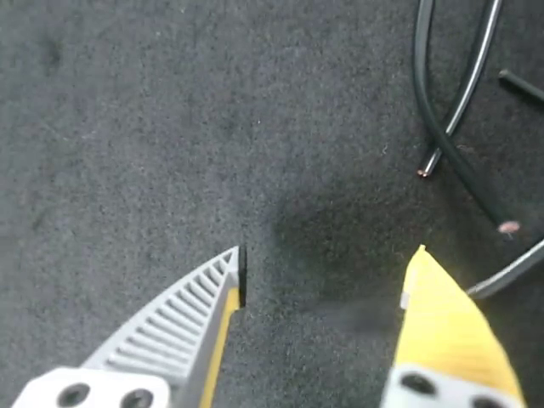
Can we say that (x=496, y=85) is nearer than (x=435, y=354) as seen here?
No

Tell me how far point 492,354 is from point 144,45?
0.450 ft

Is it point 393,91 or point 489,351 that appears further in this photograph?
point 393,91

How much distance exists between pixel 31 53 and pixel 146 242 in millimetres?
80

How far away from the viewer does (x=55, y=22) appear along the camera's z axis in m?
0.139

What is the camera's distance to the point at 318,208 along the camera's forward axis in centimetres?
13.9

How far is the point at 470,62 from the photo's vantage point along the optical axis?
0.131m

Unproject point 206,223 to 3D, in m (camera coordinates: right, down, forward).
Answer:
(-0.021, 0.009, 0.143)

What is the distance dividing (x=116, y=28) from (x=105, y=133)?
0.121 ft

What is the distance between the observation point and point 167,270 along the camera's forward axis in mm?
146

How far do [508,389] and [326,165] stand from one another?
0.085 m

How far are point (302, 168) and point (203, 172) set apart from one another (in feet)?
0.118

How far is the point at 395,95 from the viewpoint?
0.134 meters

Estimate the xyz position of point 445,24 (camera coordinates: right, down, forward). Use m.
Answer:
(0.061, -0.059, 0.130)

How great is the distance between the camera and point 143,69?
0.139 metres

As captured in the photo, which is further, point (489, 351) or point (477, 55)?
point (477, 55)

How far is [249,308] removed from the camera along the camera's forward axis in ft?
0.476

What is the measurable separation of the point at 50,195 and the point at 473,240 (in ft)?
0.511

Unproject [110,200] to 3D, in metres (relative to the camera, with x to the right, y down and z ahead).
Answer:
(-0.057, 0.000, 0.145)

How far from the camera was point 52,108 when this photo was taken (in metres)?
0.143

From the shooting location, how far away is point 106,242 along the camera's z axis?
147 millimetres
